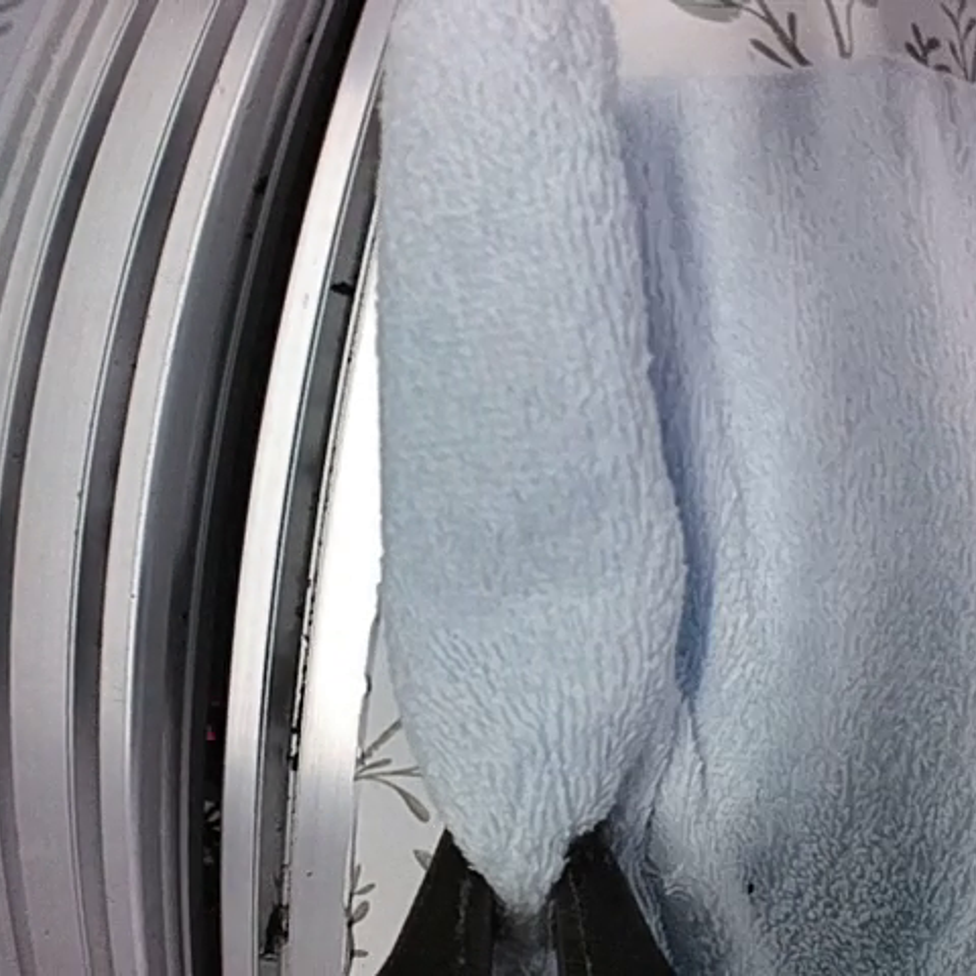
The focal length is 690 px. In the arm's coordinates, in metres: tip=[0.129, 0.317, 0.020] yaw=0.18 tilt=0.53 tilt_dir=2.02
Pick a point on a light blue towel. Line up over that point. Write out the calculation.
Light blue towel: pixel (794, 598)
Going straight down, the gripper lands at: (524, 838)
Gap right in the image ≈ 0.038 m
Gap up in the image ≈ 0.036 m
Image right, in the arm's axes = (cos(yaw), sin(yaw)) = (cos(0.18), sin(0.18)) = (0.984, 0.179)
Image up, in the arm's axes = (-sin(yaw), cos(yaw)) = (-0.179, 0.984)
Move = gap right × image right + gap up × image up = 0.038 × (0.984, 0.179) + 0.036 × (-0.179, 0.984) = (0.031, 0.042) m
Target = tip + move = (0.129, 0.317) + (0.031, 0.042) = (0.160, 0.359) m
Length of the move = √(0.031² + 0.042²) = 0.052 m
Already lined up (within 0.02 m)? 0.052 ≥ 0.02, so no
